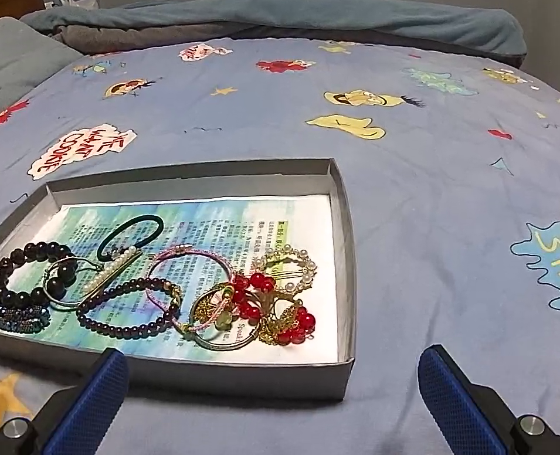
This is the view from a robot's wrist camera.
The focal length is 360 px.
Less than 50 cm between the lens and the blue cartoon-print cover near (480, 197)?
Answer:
Yes
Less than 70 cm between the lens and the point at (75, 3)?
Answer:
No
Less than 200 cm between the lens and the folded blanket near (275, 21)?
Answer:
Yes
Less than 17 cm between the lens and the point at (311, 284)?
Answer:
No
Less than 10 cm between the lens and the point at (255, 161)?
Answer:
No
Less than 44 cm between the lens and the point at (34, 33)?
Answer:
No
